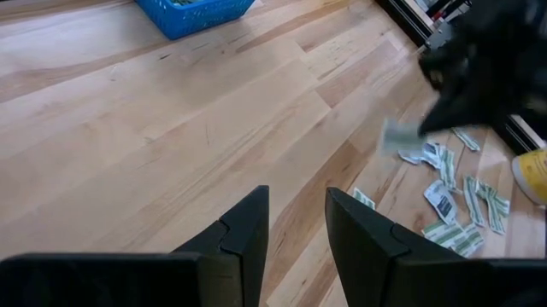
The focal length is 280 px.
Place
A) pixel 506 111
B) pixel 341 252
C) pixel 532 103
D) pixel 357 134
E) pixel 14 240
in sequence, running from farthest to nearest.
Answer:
pixel 357 134 > pixel 506 111 > pixel 532 103 > pixel 14 240 > pixel 341 252

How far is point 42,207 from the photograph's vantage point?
0.201 metres

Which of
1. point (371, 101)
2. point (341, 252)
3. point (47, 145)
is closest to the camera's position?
point (341, 252)

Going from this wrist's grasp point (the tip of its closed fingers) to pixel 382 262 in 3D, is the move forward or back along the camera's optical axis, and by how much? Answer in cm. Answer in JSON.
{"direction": "back", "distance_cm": 4.6}

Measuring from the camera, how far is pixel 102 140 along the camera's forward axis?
0.239 metres

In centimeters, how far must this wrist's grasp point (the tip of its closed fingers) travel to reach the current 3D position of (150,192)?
17.6

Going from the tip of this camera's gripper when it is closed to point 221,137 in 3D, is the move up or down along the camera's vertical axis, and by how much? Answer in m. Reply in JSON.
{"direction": "up", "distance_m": 0.038}

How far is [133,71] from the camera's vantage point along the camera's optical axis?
0.280 meters

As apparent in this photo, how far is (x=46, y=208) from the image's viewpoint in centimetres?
20.1

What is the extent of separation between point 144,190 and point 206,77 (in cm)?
14.9

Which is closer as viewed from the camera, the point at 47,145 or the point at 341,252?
the point at 341,252

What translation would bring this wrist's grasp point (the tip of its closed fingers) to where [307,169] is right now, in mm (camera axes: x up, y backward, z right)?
(3, -219, 28)

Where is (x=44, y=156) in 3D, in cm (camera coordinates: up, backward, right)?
(0.0, -21.5, -18.0)

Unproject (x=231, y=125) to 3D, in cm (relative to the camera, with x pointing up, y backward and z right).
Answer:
(3.3, -30.6, -4.8)

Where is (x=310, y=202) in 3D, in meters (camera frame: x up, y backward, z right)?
(-0.052, -0.311, 0.040)

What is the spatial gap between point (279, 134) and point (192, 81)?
0.114 meters

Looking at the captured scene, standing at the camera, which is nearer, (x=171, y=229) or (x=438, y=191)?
(x=171, y=229)

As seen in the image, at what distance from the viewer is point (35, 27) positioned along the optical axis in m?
0.253

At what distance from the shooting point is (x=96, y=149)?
23.4cm

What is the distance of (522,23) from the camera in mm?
244

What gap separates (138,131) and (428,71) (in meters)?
0.356

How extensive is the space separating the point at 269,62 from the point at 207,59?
0.088 m

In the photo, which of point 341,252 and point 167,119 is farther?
point 167,119

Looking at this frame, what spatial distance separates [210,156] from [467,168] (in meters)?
0.468

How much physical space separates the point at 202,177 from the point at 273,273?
113 mm

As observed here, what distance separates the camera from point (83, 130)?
235 millimetres

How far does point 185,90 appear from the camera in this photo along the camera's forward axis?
0.298 metres
